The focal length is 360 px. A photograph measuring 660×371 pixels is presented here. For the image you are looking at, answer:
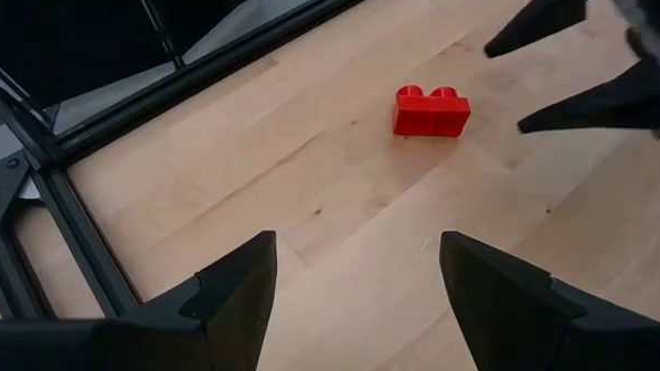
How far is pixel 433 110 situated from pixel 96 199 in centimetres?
30.7

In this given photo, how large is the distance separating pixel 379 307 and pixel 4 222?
0.31m

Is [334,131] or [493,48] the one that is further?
[334,131]

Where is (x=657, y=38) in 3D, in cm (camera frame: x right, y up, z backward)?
(18.7, 8.4, -20.6)

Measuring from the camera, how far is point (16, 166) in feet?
0.98

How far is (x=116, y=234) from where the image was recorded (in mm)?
296

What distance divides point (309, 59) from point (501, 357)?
358 millimetres

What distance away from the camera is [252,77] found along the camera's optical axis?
1.220 feet

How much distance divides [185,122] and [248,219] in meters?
0.12

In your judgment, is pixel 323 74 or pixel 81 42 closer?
pixel 323 74

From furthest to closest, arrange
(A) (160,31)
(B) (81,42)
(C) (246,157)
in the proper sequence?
1. (A) (160,31)
2. (B) (81,42)
3. (C) (246,157)

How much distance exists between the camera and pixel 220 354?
0.207 feet

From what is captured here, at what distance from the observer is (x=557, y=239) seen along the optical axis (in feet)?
0.98

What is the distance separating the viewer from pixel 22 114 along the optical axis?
0.989ft

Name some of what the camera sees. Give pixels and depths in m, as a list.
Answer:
- red block (430, 110): 0.317 m

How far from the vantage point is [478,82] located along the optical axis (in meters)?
0.38

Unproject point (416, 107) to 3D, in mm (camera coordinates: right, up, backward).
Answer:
(76, 69, -317)

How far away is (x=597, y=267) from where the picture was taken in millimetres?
290
